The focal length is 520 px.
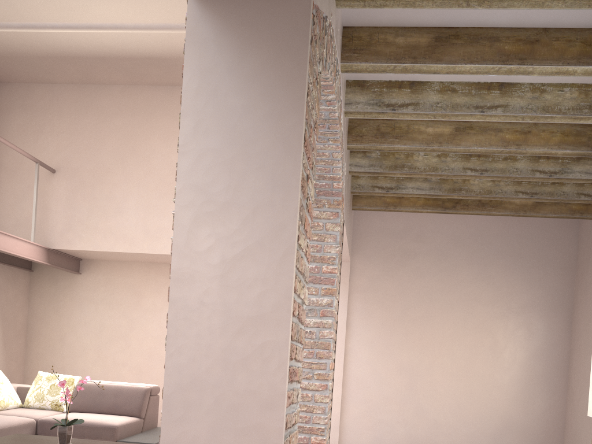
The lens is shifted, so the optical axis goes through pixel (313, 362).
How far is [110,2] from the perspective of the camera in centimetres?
482

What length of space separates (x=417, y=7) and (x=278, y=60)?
112 cm

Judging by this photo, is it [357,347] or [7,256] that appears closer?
[357,347]

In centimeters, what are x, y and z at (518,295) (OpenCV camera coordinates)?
(232, -75, 593)

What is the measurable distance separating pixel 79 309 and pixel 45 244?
1009 mm

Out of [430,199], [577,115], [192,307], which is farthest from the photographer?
[430,199]

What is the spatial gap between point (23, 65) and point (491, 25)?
568 cm

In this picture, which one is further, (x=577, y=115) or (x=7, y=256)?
(x=7, y=256)

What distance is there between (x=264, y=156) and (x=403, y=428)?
482 cm

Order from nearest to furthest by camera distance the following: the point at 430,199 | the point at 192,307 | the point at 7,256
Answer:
1. the point at 192,307
2. the point at 430,199
3. the point at 7,256

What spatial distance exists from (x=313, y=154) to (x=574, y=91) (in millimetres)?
2203

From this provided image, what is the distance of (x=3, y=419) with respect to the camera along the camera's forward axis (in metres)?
4.61

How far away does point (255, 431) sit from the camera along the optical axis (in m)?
1.61

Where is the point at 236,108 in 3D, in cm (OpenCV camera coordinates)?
(-24, -78, 161)

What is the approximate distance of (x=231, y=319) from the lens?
5.30ft

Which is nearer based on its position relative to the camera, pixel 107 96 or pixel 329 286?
pixel 329 286

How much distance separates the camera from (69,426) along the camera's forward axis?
12.7ft

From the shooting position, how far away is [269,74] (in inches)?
62.9

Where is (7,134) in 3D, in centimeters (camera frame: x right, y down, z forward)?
(-380, -282, 650)

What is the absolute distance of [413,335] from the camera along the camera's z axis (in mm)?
6047

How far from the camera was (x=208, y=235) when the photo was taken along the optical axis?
63.7 inches

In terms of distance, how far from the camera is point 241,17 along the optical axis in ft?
5.26

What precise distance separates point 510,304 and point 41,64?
602 cm
